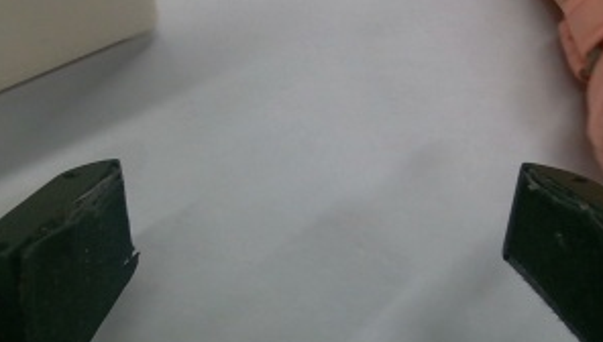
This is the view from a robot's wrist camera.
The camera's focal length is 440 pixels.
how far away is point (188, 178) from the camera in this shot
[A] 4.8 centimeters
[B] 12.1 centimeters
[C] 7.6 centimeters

B

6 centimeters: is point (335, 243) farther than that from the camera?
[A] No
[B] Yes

B

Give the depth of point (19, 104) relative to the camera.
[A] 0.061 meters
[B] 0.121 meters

B

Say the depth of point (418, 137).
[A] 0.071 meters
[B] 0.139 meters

B

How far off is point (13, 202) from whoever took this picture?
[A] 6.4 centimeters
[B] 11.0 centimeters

B

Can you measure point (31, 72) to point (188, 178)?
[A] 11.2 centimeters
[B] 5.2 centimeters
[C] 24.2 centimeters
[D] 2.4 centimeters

B

